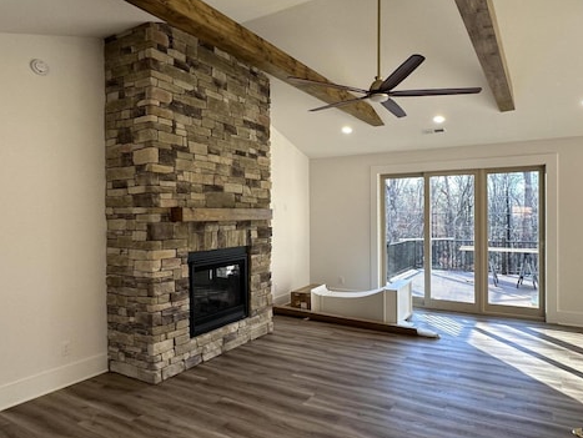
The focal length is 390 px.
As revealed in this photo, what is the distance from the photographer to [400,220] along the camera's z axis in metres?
6.50

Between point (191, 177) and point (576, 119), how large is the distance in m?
4.73

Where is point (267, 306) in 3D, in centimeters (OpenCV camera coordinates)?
(-29, 111, 496)

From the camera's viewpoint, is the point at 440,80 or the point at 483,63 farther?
the point at 440,80

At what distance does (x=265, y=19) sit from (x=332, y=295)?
12.0ft

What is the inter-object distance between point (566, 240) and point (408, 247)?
2252 mm

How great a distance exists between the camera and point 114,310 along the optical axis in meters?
3.77

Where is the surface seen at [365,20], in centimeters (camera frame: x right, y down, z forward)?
(71, -189, 361)

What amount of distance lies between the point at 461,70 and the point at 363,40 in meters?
1.12

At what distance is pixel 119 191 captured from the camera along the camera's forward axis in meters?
3.71

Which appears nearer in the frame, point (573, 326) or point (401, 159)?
point (573, 326)

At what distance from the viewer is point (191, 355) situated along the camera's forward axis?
3.87m

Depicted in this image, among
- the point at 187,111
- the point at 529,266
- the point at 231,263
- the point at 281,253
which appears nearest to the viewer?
the point at 187,111

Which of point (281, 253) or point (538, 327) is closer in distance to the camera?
point (538, 327)

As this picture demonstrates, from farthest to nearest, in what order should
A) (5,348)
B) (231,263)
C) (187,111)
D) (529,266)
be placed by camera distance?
(529,266) > (231,263) > (187,111) > (5,348)

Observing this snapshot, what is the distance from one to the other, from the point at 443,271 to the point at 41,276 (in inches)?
208

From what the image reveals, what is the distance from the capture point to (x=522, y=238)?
5.48 metres

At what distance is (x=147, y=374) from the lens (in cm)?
354

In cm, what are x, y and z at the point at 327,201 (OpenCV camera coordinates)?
(69, -33, 712)

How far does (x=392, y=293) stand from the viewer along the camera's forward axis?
5014 millimetres

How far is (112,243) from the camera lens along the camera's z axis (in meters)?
3.77

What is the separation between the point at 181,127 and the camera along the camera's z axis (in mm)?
3703

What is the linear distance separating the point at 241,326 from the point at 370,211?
10.5 ft
